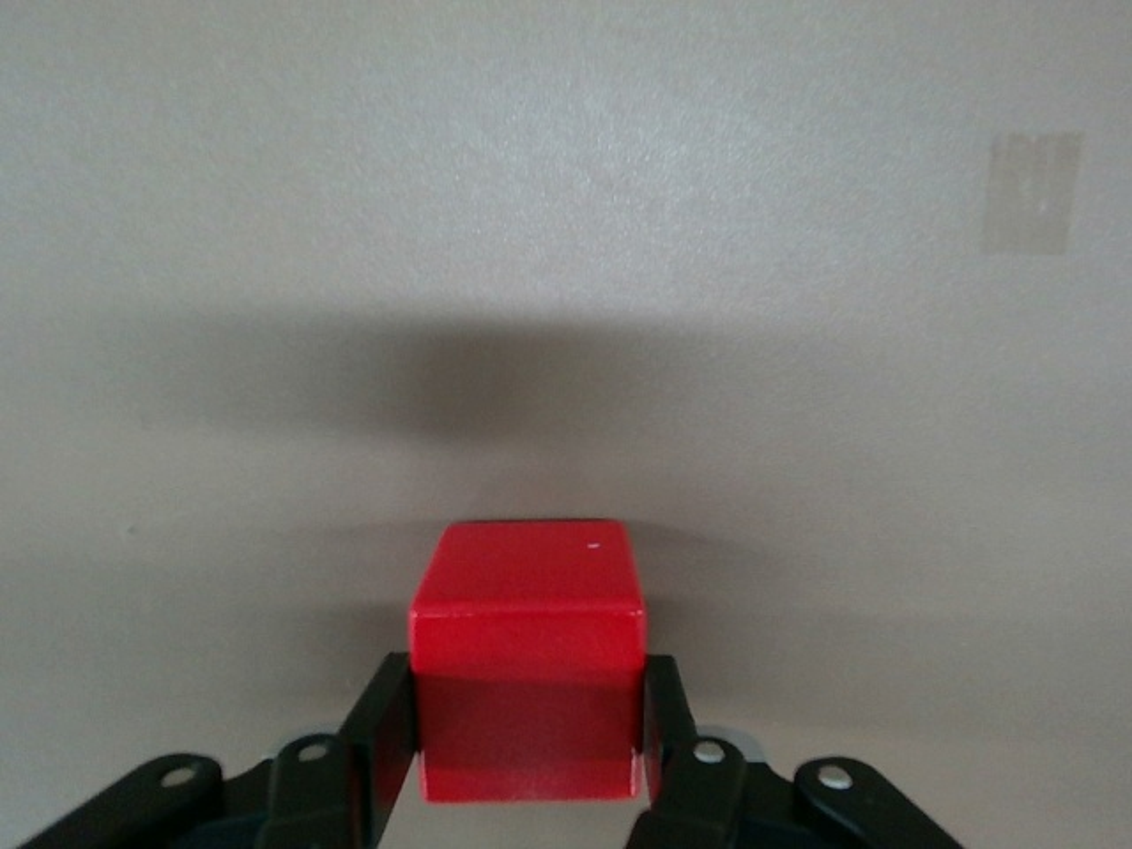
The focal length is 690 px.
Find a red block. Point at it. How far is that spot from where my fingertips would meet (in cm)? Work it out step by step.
Where the fingertips would meet: at (528, 691), depth ≈ 16.4 cm
Red block: at (527, 609), depth ≈ 14.5 cm
Ahead = object depth - fingertip depth = 14.5 - 16.4 = -1.9 cm
Right of the fingertips ≈ 0.1 cm
Down from the fingertips ≈ -2.5 cm
Straight-line distance = √(ahead² + right² + down²) = √((-1.9)² + 0.1² + (-2.5)²) = 3.1 cm
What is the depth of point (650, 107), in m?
0.161
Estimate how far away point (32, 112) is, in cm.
15.8
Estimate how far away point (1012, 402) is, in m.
0.180
